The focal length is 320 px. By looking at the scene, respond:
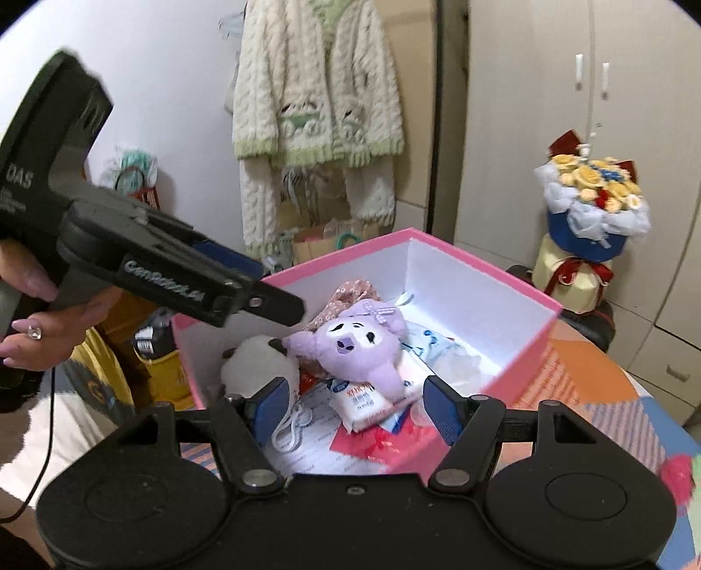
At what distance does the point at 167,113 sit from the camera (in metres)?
1.014

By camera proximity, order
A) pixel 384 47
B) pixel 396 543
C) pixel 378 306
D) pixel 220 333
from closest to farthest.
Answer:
pixel 396 543, pixel 220 333, pixel 378 306, pixel 384 47

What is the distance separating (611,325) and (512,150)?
0.529 metres

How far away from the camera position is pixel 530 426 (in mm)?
79

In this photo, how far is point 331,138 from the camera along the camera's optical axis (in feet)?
2.869

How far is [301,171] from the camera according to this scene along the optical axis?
4.712 ft

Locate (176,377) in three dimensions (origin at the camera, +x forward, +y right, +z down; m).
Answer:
(1.016, -0.628, 0.235)

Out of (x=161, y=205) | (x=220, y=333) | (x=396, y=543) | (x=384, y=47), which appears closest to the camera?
(x=396, y=543)

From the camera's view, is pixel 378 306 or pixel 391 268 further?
pixel 391 268

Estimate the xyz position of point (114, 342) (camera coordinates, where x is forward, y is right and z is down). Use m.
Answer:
(0.978, -0.900, 0.117)

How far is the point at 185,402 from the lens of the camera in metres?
1.075

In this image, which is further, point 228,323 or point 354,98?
point 354,98

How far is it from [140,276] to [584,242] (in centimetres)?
69.3

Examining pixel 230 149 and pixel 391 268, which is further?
pixel 230 149

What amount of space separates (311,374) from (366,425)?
0.085 metres

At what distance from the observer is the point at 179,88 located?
0.983 m

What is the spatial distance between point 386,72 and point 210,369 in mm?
1013

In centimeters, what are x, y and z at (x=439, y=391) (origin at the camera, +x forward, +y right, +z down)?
(11.5, 3.1, 2.9)

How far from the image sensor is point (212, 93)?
3.578 ft

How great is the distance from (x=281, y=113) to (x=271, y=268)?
0.689 metres

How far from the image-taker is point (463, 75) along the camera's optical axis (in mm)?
910

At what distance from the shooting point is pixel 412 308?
424mm

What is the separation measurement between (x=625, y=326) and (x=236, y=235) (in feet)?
5.467
